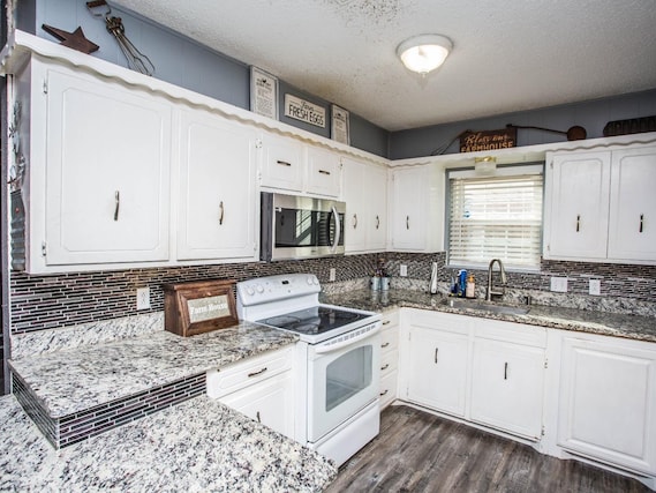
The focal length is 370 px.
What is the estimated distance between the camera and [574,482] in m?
2.22

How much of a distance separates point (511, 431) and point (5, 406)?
289 centimetres

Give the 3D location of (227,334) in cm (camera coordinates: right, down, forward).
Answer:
(-55, 48, 203)

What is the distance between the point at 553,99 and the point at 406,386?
2529 mm

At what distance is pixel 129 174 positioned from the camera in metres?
1.68

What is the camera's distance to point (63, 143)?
147 centimetres

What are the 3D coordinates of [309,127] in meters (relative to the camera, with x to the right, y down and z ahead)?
(-0.14, -0.93, 2.90)

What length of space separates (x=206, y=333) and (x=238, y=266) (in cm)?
58

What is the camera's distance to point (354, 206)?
310cm

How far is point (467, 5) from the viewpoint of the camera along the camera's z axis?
1.68 m

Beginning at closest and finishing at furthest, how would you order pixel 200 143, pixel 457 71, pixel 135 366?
pixel 135 366
pixel 200 143
pixel 457 71

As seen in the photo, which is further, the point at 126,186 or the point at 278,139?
the point at 278,139

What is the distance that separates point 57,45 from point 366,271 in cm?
289

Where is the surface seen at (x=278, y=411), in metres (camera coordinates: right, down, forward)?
(-0.27, 0.89, 2.01)

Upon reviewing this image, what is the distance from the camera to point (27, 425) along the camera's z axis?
50.2 inches

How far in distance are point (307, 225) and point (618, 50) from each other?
203 cm

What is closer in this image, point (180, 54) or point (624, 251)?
point (180, 54)

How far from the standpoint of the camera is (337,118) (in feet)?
10.2

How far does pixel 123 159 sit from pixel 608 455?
3.20 m

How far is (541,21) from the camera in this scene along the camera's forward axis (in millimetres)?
1795

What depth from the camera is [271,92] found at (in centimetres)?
253

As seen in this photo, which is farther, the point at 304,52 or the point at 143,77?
the point at 304,52

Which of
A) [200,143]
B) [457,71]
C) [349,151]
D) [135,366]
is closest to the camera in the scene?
[135,366]
